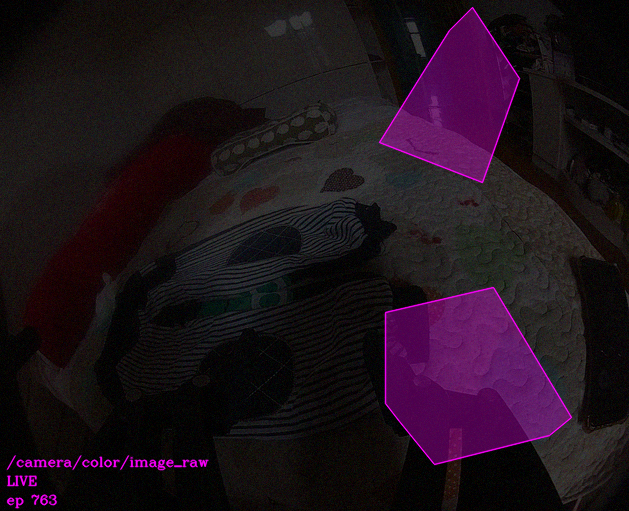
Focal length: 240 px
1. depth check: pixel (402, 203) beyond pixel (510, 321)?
Yes
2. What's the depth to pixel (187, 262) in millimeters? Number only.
345
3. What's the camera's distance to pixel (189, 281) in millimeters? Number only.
276
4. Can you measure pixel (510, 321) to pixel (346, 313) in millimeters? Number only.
136
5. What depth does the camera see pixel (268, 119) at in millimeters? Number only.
861
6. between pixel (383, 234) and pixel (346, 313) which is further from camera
pixel (383, 234)
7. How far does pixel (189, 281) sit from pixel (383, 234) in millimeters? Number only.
234
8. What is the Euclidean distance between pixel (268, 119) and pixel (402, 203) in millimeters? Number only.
856
